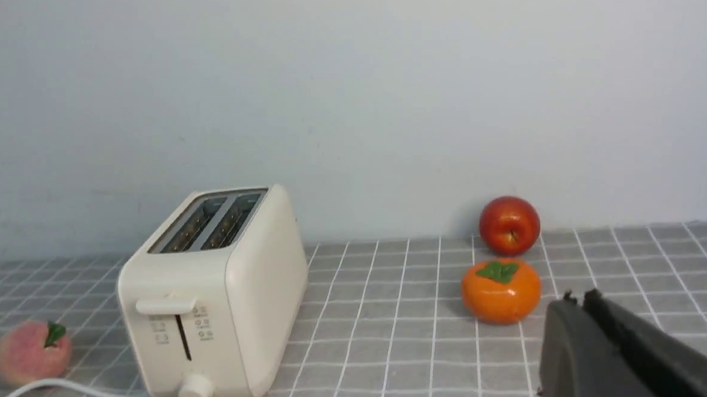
The camera is separated from the surface at (x=211, y=281) by 19.6 inches.
In this image, the depth of the surface at (x=636, y=152) is roughly 27.9 inches.
Comparing how far the surface at (x=282, y=305) and the surface at (x=58, y=63) are from the camera, the farther is the surface at (x=58, y=63).
